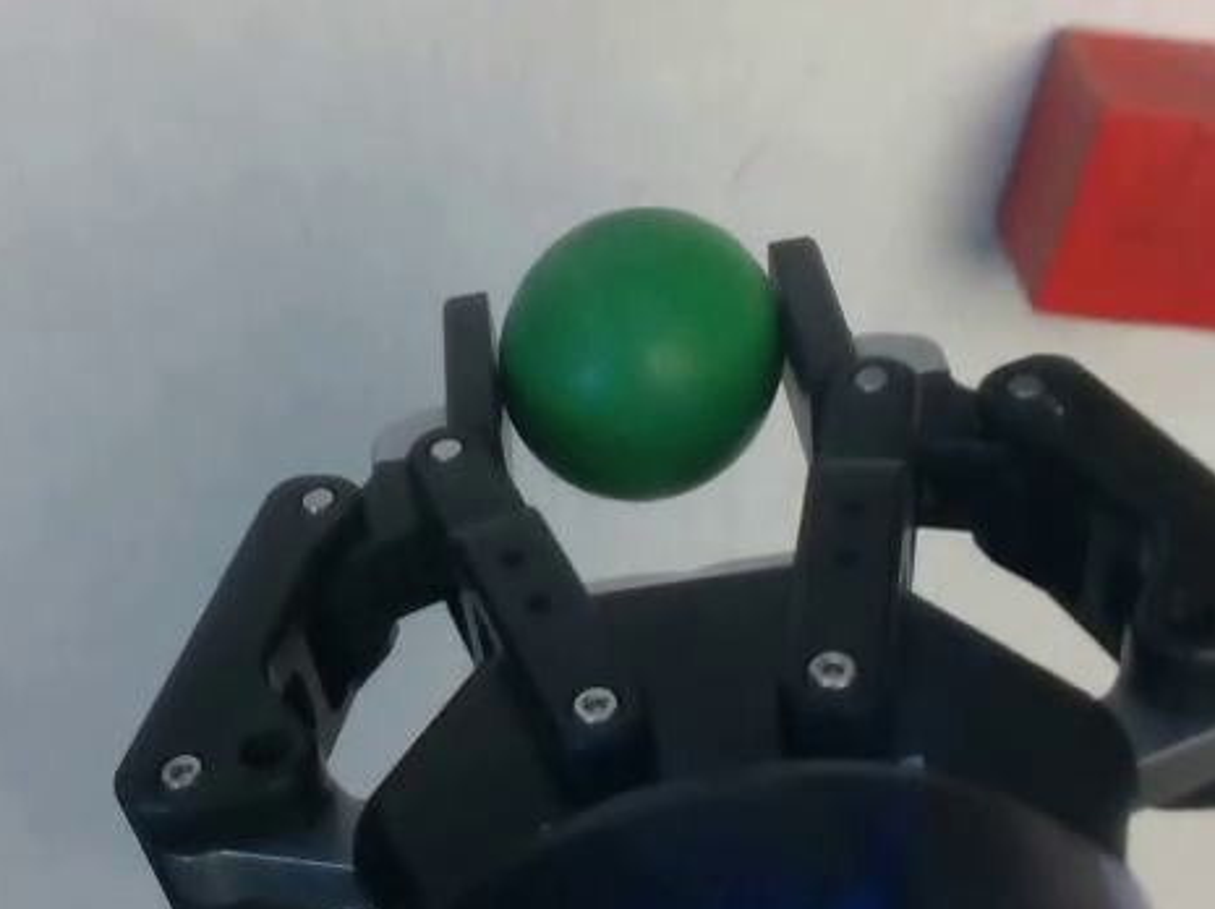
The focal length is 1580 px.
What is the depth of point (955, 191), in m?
0.400
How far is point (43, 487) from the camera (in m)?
0.482
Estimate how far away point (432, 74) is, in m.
0.394
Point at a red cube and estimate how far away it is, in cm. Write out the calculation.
Pixel: (1145, 181)
Edge pixels: (1129, 323), (1160, 38)
Span in pixels = sqrt((1160 - 1129)^2 + (323 - 38)^2) = 287 px
True span: about 6.7 cm
Distance from the camera = focal length * true span / span in pixels = 1580 * 6.7 / 287 = 36.9 cm
